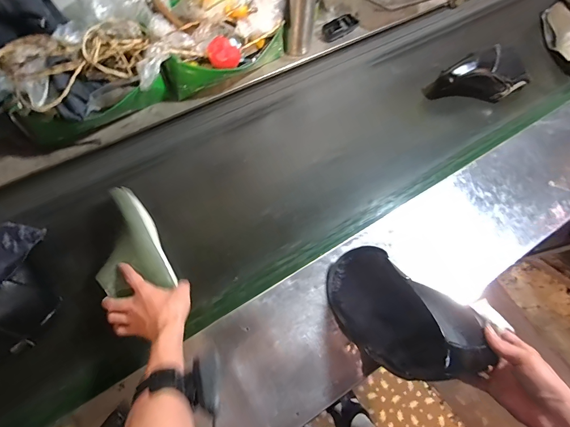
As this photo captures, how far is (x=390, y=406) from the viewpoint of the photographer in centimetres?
127.3

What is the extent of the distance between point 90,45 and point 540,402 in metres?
0.953

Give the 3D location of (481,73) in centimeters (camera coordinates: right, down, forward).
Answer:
(54.6, -38.9, 89.4)

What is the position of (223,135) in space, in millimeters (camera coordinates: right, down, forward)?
(-160, -203, 841)

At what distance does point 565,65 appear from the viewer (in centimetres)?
98.6

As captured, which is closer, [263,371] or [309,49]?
[263,371]

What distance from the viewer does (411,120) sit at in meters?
0.963

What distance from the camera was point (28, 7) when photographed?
602 mm

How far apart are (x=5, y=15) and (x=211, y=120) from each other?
433 millimetres

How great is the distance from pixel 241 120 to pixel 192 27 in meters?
0.238

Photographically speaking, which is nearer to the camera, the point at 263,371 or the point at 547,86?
the point at 263,371

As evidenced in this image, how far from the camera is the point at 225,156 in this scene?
2.691 feet

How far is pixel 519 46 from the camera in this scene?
1.104 meters

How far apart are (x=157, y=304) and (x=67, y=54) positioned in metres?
0.535

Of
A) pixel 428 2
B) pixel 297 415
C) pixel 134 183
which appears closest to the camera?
pixel 297 415

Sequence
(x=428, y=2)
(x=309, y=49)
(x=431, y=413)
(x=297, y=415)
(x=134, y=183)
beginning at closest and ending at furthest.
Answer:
(x=297, y=415) → (x=134, y=183) → (x=309, y=49) → (x=428, y=2) → (x=431, y=413)

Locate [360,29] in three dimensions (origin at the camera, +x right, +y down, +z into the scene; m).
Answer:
(0.232, -0.569, 0.994)

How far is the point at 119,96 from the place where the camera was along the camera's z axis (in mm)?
674

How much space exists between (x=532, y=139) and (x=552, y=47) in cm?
43.8

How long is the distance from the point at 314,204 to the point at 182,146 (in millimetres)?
373

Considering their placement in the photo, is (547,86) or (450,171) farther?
(547,86)

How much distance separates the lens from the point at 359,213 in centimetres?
75.5

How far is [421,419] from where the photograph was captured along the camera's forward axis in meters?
1.241
